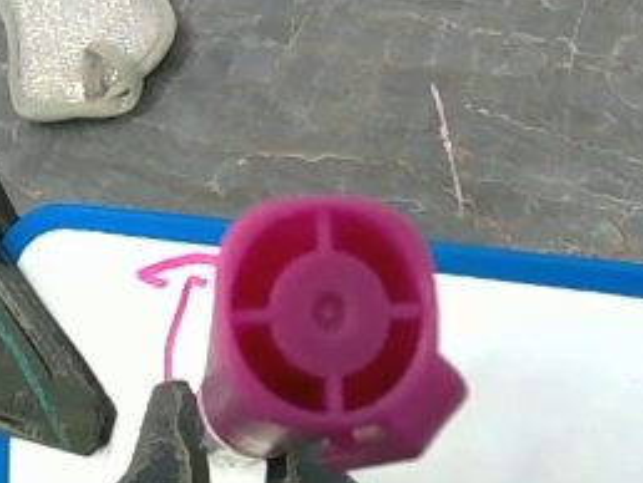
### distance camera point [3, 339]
Around 0.213 m.

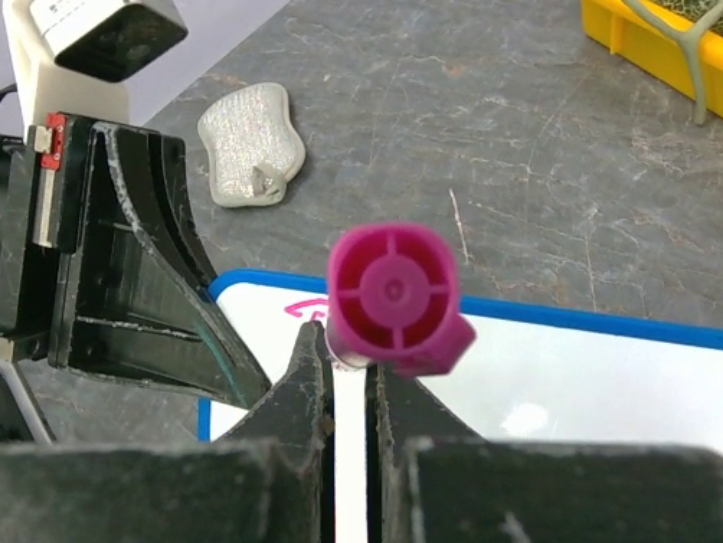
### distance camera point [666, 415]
Around 0.164 m.

